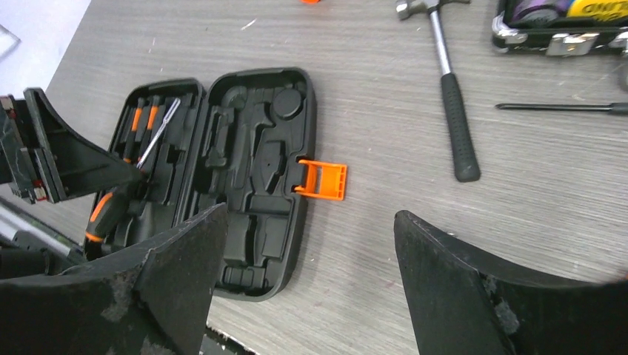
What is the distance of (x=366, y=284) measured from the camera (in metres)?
0.297

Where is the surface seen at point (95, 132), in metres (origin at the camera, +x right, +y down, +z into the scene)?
(-0.360, -0.076, 0.517)

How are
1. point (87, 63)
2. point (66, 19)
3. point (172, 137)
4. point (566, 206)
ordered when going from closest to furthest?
point (566, 206)
point (172, 137)
point (87, 63)
point (66, 19)

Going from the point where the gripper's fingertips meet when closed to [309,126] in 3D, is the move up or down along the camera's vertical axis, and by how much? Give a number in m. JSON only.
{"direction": "up", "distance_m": 0.071}

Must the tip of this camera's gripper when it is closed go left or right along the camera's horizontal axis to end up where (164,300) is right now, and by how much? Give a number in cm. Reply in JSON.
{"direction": "left", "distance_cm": 4.0}

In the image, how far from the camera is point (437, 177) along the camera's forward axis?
0.299 metres

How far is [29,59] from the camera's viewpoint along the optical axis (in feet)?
2.017

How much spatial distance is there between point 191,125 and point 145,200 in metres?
0.111

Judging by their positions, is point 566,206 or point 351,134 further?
point 351,134

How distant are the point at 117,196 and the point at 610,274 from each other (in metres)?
0.484

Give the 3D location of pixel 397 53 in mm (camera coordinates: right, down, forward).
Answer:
(89, -137, 349)

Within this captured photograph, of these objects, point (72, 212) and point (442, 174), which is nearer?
point (442, 174)

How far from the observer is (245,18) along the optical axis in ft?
1.487

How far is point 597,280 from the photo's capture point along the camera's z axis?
236mm

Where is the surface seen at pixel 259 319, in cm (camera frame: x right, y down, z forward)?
(-5.8, 14.4, 32.7)

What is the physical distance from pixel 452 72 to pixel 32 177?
15.70 inches

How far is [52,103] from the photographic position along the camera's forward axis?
590 mm

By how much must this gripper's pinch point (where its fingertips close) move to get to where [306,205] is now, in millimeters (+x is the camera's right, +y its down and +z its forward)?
(-6, 11, 181)

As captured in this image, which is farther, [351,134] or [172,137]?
[172,137]

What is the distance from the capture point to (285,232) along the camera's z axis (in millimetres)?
302

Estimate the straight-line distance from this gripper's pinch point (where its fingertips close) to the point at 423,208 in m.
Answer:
0.179

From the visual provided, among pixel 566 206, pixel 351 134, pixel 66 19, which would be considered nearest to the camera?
pixel 566 206

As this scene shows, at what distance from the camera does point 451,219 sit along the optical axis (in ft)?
0.935

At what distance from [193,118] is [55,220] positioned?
30.0cm

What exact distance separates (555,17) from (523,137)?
0.100 meters

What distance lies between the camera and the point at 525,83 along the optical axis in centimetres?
29.1

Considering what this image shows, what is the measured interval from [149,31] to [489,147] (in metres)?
0.548
